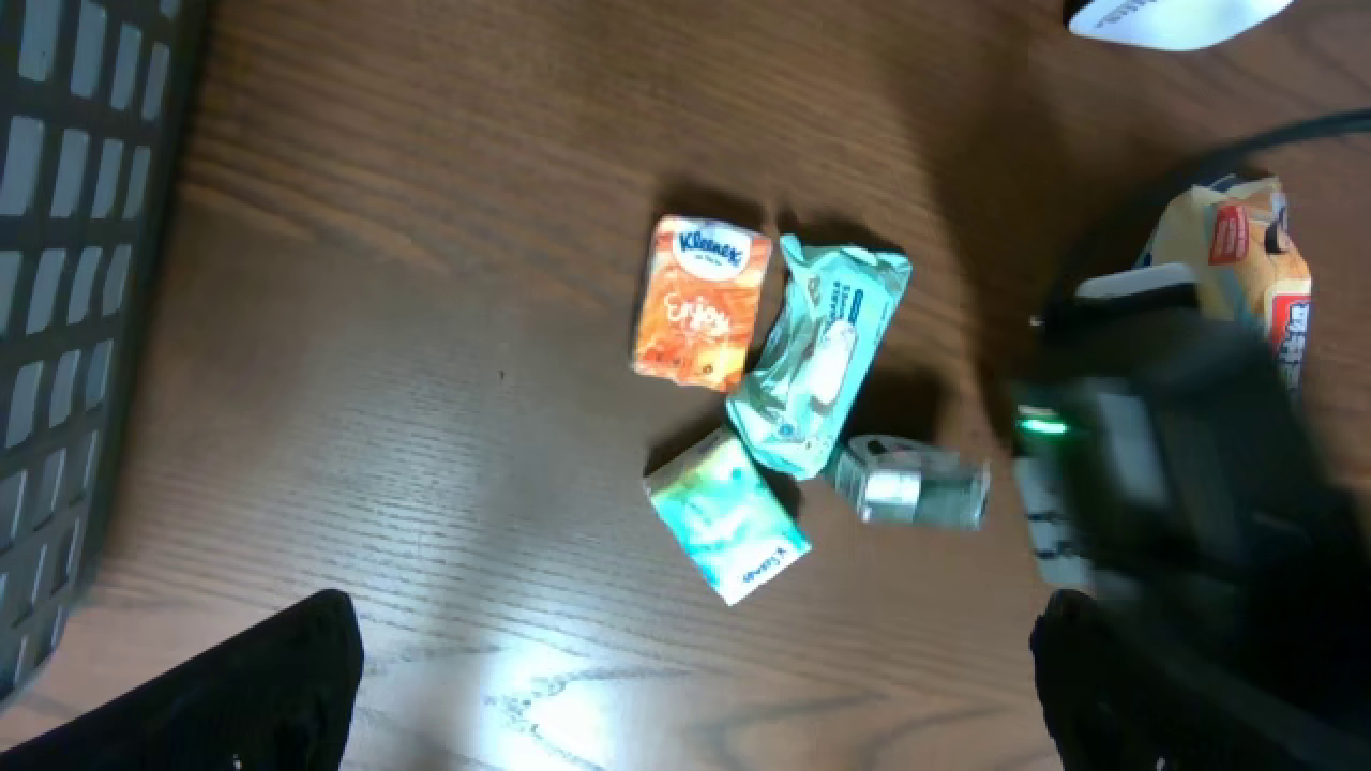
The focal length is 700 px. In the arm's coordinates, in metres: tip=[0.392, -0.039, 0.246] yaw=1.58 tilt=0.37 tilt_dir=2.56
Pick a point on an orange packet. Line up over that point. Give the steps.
Orange packet: at (707, 258)
Going straight down, the gripper lands at: (578, 376)
Offset right in the picture ≈ 0.057 m
Offset up in the picture ≈ 0.057 m
Picture right, in the arm's axes = (cos(yaw), sin(yaw)) = (cos(1.58), sin(1.58)) = (-0.009, 1.000)
Picture up, in the arm's axes = (-sin(yaw), cos(yaw)) = (-1.000, -0.009)
Move = offset right · picture right + offset up · picture up = 0.057 · (-0.009, 1.000) + 0.057 · (-1.000, -0.009) = (-0.058, 0.056) m
Target = tip + move = (0.392, -0.039) + (-0.058, 0.056) = (0.334, 0.017) m
Length of the move = √((-0.058)² + 0.056²) = 0.081 m
Lined up before moving (within 0.02 m)? 0.081 ≥ 0.02, so no
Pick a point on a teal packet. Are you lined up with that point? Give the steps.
Teal packet: at (793, 399)
Going straight down, the gripper lands at: (578, 376)
Offset right in the picture ≈ 0.099 m
Offset up in the picture ≈ -0.008 m
Picture right, in the arm's axes = (cos(yaw), sin(yaw)) = (cos(1.58), sin(1.58)) = (-0.009, 1.000)
Picture up, in the arm's axes = (-sin(yaw), cos(yaw)) = (-1.000, -0.009)
Move = offset right · picture right + offset up · picture up = 0.099 · (-0.009, 1.000) + (-0.008) · (-1.000, -0.009) = (0.007, 0.099) m
Target = tip + move = (0.392, -0.039) + (0.007, 0.099) = (0.399, 0.060) m
Length of the move = √(0.007² + 0.099²) = 0.099 m
Lined up (within 0.02 m)? 0.099 ≥ 0.02, so no
